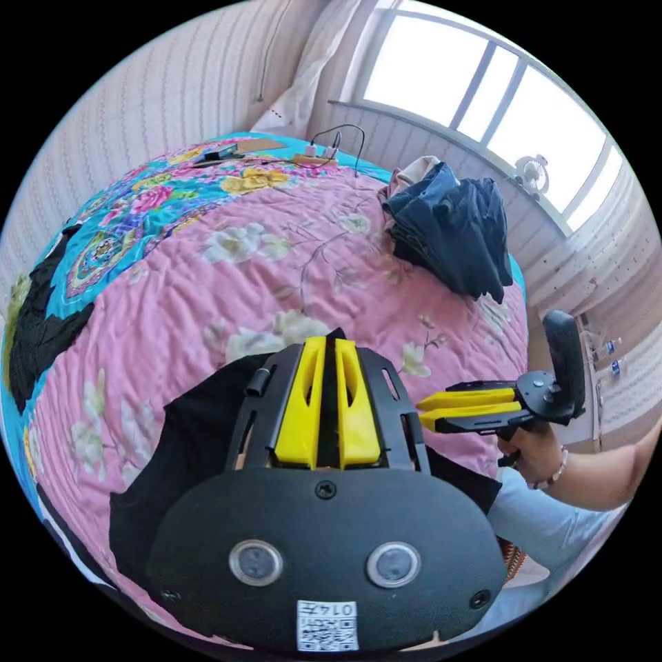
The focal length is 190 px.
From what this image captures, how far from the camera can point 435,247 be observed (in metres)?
0.457

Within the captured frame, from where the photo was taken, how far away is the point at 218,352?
1.025 feet

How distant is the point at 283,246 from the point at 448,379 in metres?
0.505

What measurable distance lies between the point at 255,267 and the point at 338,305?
0.207m

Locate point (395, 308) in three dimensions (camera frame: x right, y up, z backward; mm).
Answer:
(146, 69, -447)

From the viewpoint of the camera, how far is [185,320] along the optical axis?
31.5 centimetres

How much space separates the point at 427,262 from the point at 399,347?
0.308 metres

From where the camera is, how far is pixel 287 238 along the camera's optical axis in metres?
0.463

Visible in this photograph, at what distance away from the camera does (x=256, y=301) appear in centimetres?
37.4

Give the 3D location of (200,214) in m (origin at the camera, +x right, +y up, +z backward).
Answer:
(-0.449, 0.414, -0.479)

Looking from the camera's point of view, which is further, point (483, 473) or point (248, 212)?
point (248, 212)

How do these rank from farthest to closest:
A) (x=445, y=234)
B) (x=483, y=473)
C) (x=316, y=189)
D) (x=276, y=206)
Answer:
(x=316, y=189)
(x=276, y=206)
(x=445, y=234)
(x=483, y=473)

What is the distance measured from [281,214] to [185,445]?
24.60 inches

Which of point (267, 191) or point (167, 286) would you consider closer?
point (167, 286)

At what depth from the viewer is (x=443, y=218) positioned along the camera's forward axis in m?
0.400

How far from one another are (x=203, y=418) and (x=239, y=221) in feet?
1.704

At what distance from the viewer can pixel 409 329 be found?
0.427 meters

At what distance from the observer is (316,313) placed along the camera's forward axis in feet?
1.293

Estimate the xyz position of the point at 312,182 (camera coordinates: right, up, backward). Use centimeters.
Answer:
(-9.9, 69.2, -70.0)

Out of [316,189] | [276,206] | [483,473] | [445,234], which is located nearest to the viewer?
[483,473]

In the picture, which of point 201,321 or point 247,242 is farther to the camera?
point 247,242

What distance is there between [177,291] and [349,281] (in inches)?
15.45

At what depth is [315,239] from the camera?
484 millimetres
